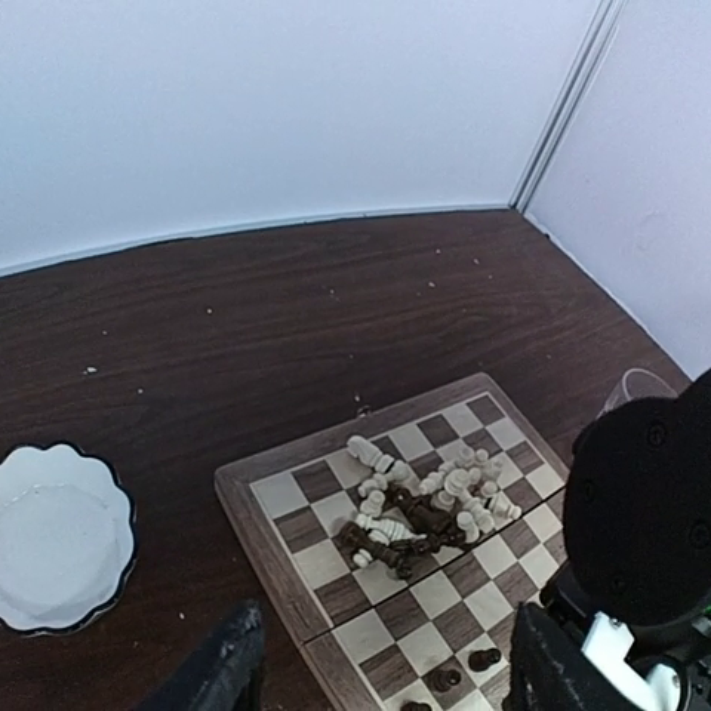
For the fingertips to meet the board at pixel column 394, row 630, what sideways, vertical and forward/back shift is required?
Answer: 5 mm right; 199 mm down; 144 mm forward.
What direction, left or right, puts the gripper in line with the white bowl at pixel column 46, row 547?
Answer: Left.
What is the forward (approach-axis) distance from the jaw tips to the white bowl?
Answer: 142 mm.
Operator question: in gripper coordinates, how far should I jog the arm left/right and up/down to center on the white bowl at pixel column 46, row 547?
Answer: 242 mm left; 145 mm down.
